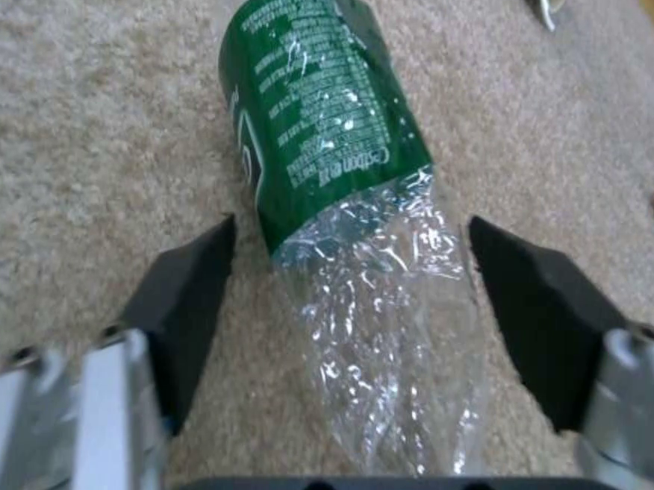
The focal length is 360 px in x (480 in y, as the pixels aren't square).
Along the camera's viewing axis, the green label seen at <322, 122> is 0.122 metres out.
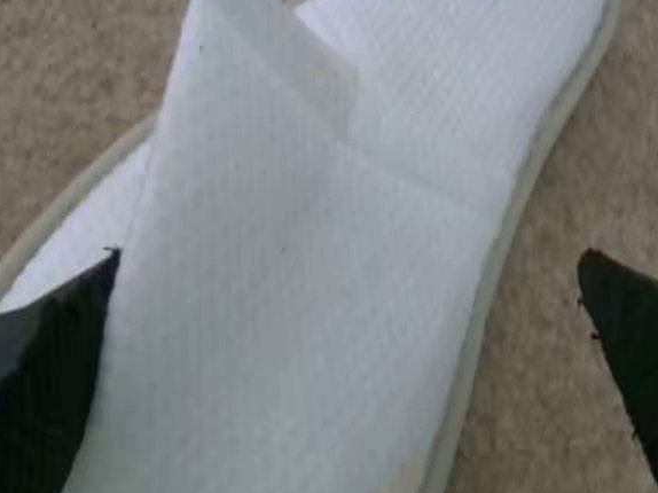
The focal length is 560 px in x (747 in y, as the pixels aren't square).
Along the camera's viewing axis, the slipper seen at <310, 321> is 0.132 metres out.
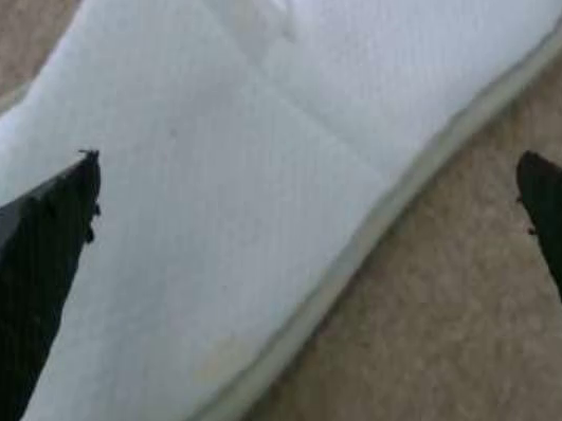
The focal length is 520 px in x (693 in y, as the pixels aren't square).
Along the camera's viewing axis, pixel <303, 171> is 0.160 metres out.
